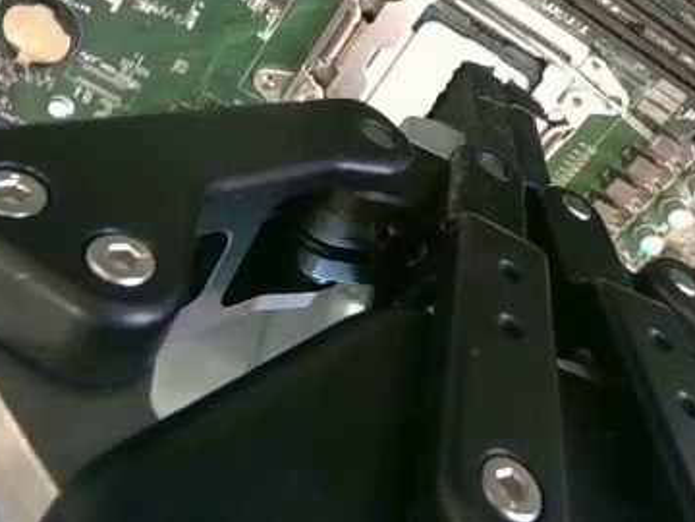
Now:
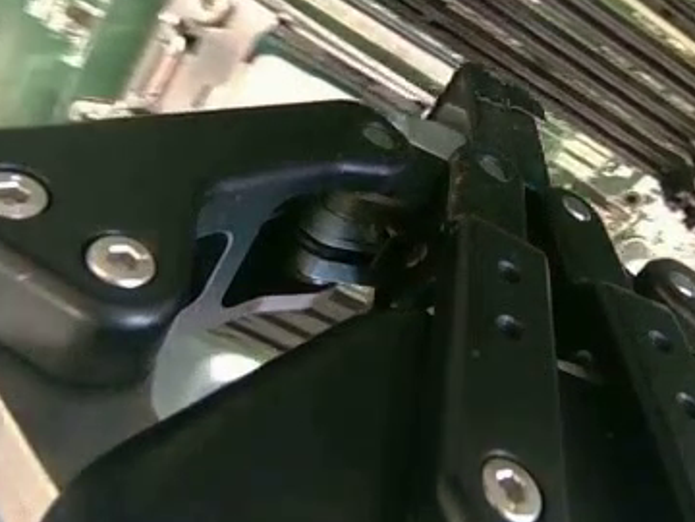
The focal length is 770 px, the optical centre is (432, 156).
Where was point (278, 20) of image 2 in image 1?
out of view
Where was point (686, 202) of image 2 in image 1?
out of view
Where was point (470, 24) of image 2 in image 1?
out of view
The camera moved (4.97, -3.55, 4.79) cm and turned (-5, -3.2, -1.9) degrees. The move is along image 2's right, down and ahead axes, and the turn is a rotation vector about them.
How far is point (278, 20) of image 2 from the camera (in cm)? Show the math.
Match in image 1: out of view, so can't triangulate
Depth ≈ 16.7 cm
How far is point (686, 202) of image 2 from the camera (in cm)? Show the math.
Match in image 1: out of view, so can't triangulate
Depth ≈ 17.7 cm
